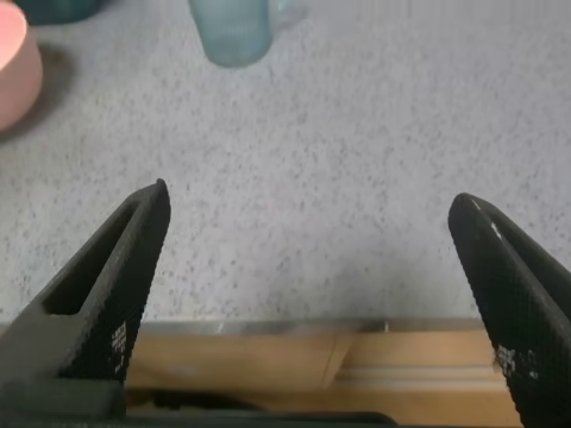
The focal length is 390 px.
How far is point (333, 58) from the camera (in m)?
0.399
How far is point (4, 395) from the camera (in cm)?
6.0
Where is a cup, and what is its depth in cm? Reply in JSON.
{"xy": [233, 29], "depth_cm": 36.5}
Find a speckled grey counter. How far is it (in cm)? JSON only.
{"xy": [375, 178], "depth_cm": 32.0}
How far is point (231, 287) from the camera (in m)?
0.282
